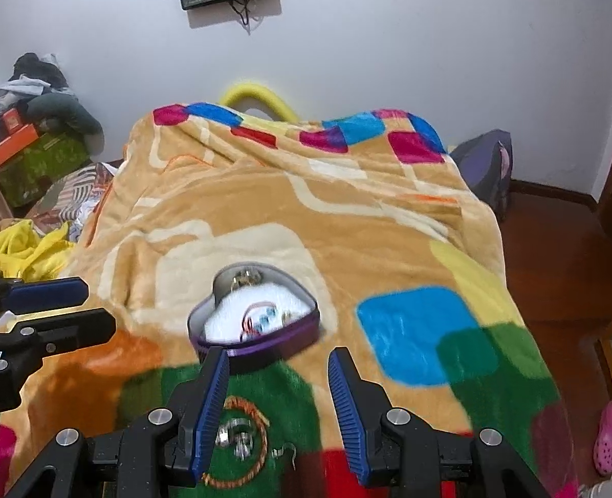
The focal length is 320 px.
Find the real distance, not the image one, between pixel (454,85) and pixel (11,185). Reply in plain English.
roughly 90.8 in
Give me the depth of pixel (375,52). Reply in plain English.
Roughly 45.5 in from the viewpoint.
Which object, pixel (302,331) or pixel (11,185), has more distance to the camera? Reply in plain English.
Pixel (11,185) is more distant.
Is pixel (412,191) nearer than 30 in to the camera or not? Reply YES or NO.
YES
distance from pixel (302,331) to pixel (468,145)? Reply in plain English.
Somewhere around 54.6 in.
